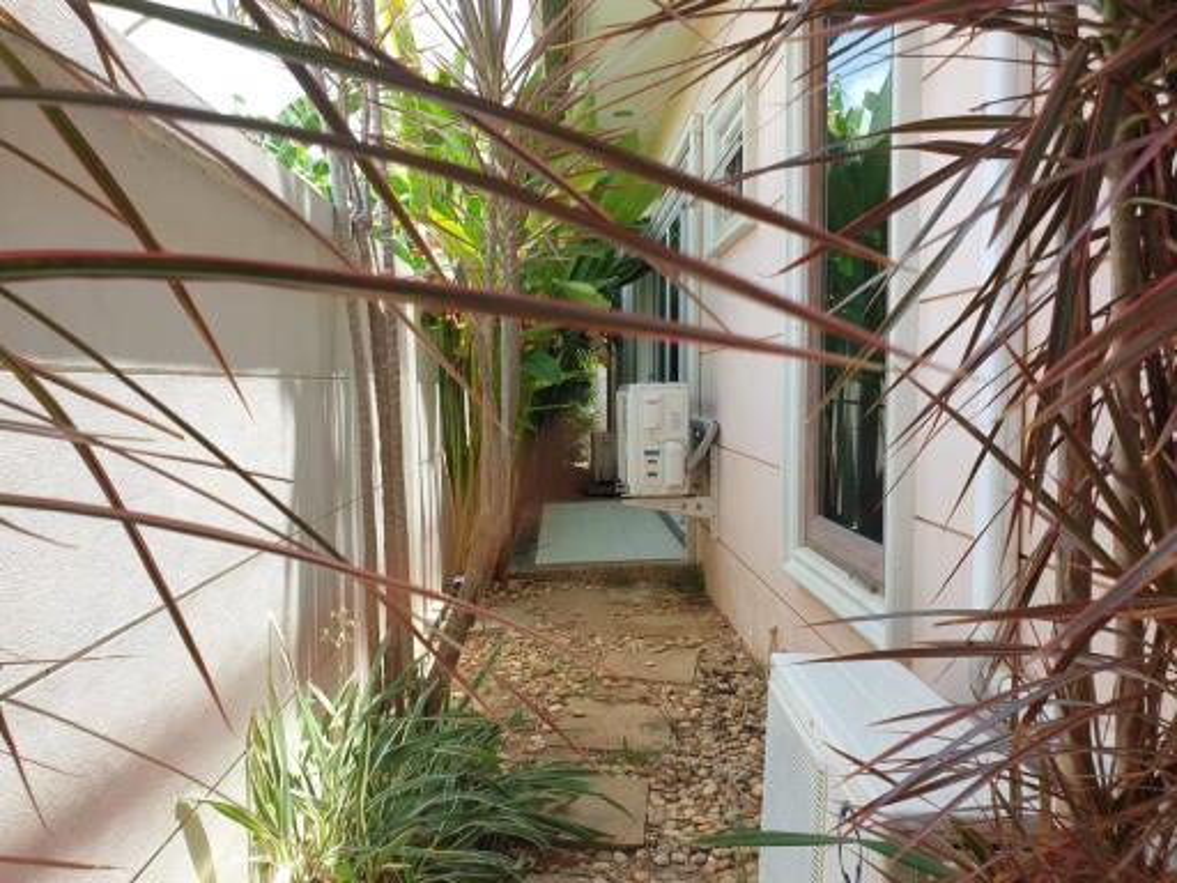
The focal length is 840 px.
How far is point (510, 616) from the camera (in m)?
4.637
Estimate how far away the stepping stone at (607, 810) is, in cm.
240.2
